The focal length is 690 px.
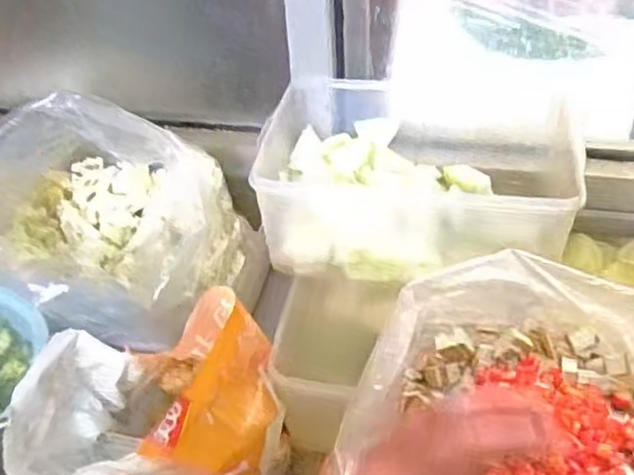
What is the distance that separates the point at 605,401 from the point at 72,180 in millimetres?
627

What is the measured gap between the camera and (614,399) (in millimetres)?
404

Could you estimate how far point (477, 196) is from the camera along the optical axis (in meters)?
0.662

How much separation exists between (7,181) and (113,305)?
214 mm

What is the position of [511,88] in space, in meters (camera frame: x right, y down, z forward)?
(0.260, -0.200, 0.920)

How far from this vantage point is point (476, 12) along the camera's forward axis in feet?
3.132

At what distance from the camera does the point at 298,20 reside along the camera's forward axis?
0.648 meters

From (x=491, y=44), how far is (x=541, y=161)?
0.320m

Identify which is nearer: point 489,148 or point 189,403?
point 189,403

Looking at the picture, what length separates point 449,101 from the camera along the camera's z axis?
0.927 m

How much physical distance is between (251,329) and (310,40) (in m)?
0.305

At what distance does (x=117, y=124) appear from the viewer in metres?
0.688

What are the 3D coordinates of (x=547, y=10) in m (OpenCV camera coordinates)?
(0.322, -0.317, 0.958)

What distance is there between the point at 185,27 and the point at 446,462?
105.8 centimetres

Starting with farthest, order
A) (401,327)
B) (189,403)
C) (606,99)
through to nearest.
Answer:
(606,99), (189,403), (401,327)

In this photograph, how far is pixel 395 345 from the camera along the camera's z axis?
0.361 m

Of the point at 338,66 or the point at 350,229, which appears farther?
the point at 338,66

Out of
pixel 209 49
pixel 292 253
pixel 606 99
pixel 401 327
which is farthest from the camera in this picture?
pixel 209 49

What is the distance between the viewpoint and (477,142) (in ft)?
2.318

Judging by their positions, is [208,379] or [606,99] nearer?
[208,379]

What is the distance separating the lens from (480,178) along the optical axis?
2.188 feet

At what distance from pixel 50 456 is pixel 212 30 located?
85.2 centimetres

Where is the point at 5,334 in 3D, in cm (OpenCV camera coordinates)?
(-30.2, 9.4, 66.3)
